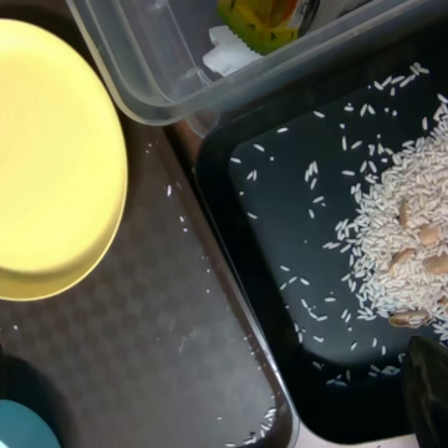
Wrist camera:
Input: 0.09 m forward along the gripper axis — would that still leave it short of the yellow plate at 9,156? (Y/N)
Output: Y
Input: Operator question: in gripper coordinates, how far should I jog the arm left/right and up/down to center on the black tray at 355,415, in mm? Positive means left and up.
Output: (-97, -140)
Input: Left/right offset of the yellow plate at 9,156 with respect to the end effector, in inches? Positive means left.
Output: 5.3
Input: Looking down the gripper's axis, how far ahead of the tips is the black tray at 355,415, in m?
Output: 0.105
